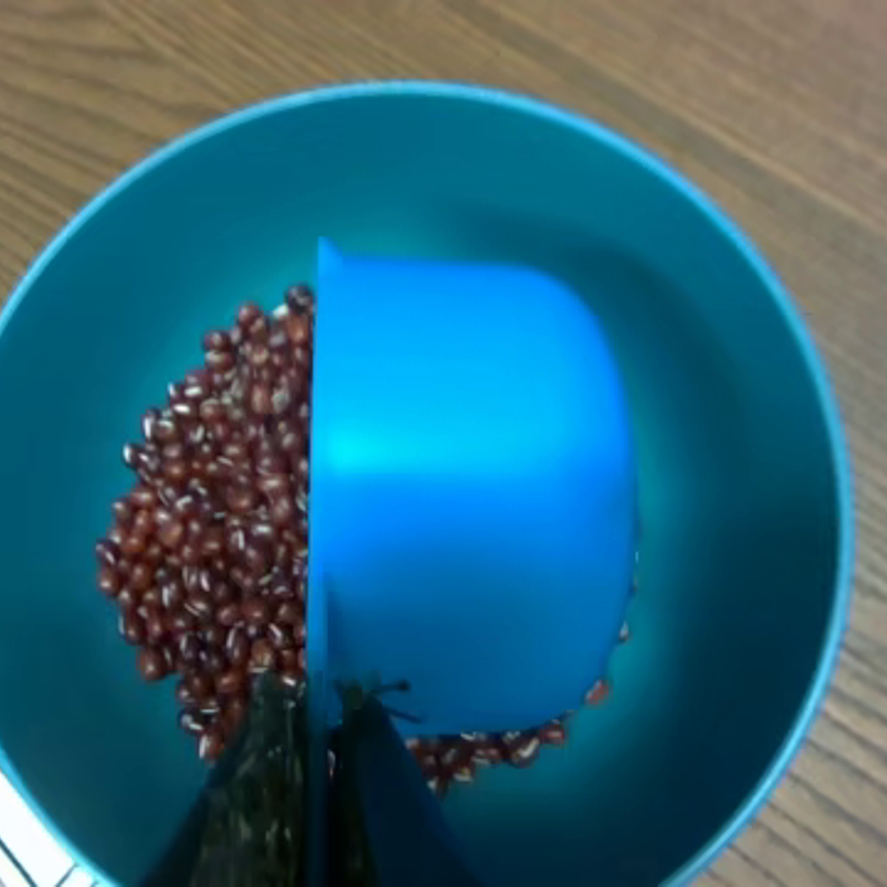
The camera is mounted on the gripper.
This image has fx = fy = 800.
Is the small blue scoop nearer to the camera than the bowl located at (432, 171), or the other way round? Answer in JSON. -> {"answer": "small blue scoop"}
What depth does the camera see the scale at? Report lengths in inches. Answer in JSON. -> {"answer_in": 8.8}
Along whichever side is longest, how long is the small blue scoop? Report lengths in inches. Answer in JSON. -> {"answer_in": 2.8}
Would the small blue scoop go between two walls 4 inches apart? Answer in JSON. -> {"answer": true}
